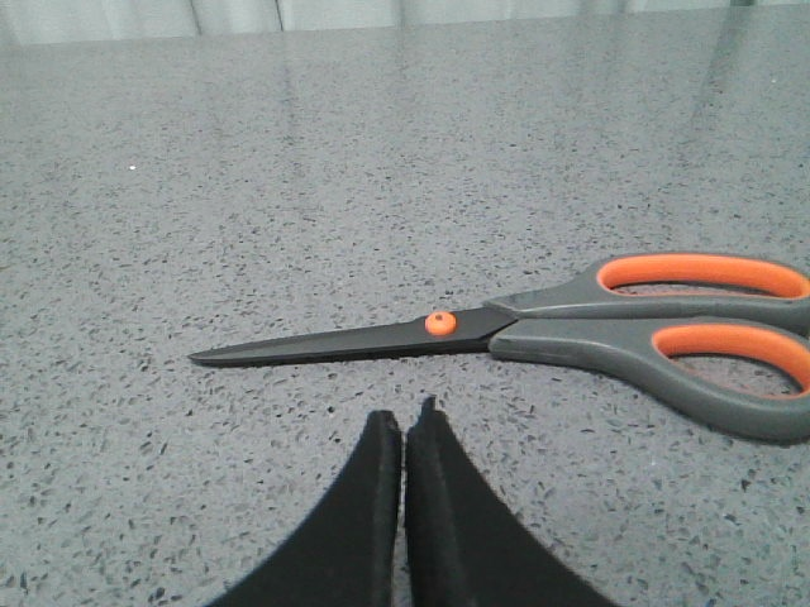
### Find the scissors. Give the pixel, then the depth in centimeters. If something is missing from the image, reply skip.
(557, 331), 19.5 cm

